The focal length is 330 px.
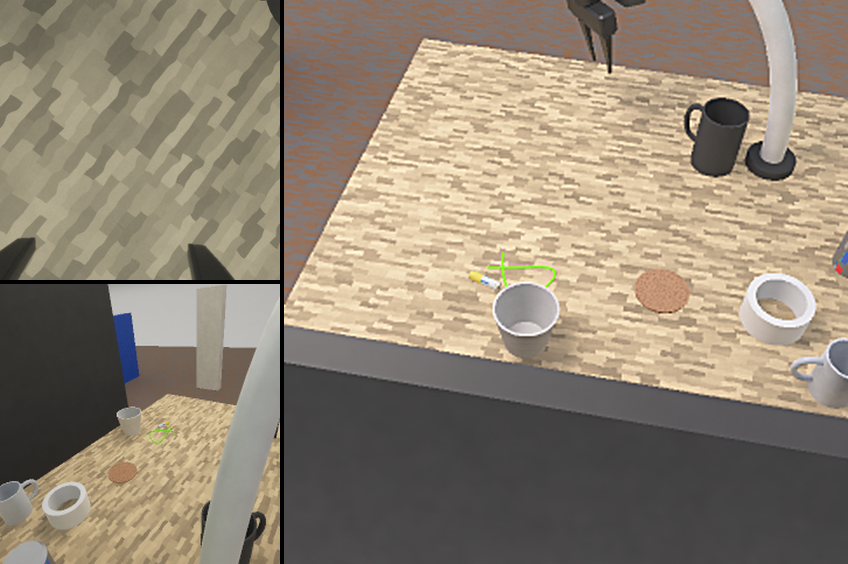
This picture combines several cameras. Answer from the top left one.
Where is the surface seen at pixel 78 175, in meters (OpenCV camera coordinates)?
(-0.046, 0.026, 0.247)

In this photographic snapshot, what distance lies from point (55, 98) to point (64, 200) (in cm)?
7.6

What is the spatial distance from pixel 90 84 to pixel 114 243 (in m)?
0.122

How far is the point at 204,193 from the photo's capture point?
25.9 cm

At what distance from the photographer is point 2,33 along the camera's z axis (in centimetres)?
23.8

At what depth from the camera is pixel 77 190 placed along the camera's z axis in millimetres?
247

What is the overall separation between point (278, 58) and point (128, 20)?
12.3 centimetres

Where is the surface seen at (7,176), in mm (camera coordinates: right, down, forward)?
(-96, 26, 241)

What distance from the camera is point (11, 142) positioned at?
241mm

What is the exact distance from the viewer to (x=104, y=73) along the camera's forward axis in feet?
0.811

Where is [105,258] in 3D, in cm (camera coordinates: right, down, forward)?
(-2.6, 9.0, 25.1)

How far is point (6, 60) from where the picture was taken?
0.239 metres

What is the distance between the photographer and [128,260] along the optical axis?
0.254m

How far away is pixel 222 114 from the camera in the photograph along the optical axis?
0.850 ft

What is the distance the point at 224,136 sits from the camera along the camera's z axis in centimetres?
26.0
